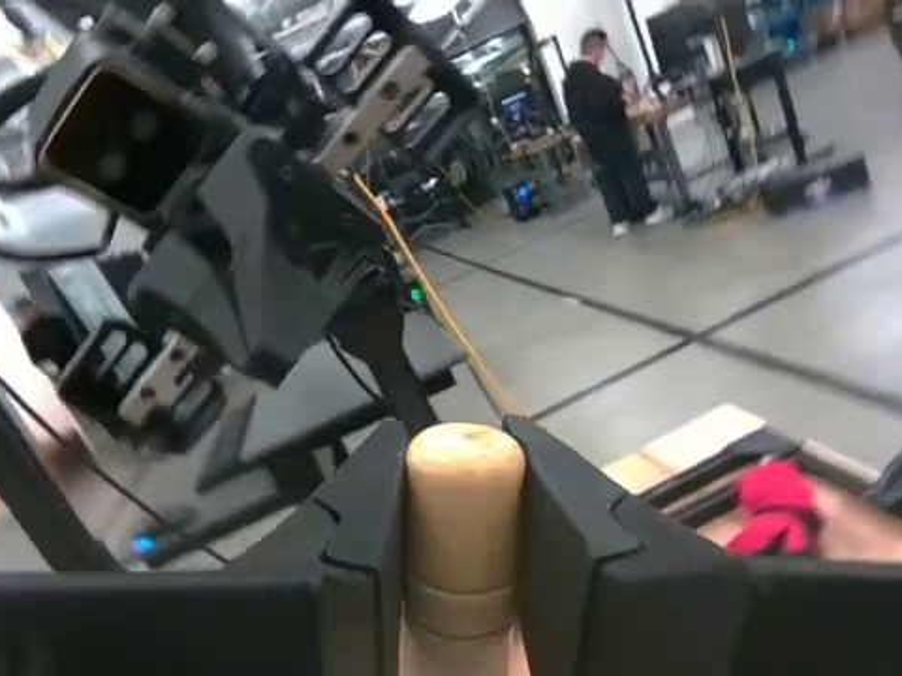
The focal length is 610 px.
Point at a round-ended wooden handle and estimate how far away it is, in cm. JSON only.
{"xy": [465, 460], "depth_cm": 8.3}
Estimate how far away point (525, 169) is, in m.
6.494
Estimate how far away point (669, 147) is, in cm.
479.0
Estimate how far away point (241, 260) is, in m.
0.175
